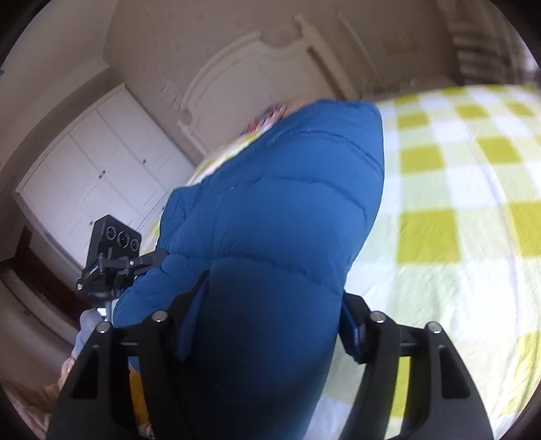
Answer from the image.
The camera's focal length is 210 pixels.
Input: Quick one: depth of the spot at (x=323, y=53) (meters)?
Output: Its depth is about 0.790 meters.
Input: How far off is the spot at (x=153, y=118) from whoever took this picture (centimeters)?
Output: 192.0 centimeters or so.
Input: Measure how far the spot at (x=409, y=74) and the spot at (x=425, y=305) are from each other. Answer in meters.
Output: That's roughly 1.126 meters.
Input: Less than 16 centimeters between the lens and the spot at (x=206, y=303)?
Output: Yes
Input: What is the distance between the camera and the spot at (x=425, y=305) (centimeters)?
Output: It's about 11.8 centimeters away.
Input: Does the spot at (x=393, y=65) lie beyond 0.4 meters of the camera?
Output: Yes
